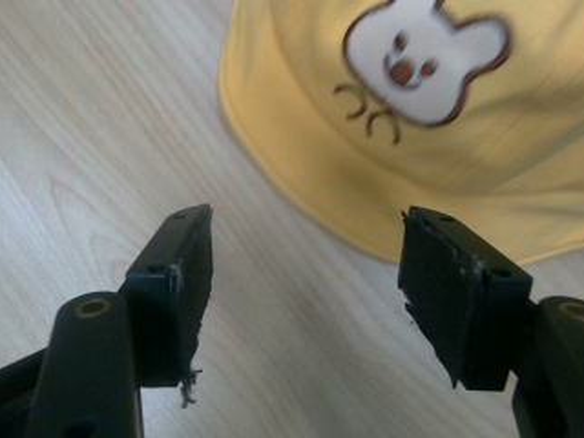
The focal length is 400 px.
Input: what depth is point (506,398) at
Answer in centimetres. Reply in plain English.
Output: In camera coordinates, point (506,398) has a depth of 18.7 centimetres.
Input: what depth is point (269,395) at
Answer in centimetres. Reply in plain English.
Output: In camera coordinates, point (269,395) has a depth of 16.9 centimetres.
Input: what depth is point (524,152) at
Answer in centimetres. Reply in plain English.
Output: In camera coordinates, point (524,152) has a depth of 12.7 centimetres.
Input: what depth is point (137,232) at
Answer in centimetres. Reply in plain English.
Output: In camera coordinates, point (137,232) has a depth of 17.1 centimetres.
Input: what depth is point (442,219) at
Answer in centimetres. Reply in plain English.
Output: In camera coordinates, point (442,219) has a depth of 9.4 centimetres.
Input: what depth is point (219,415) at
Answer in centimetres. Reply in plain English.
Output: In camera coordinates, point (219,415) has a depth of 16.4 centimetres.
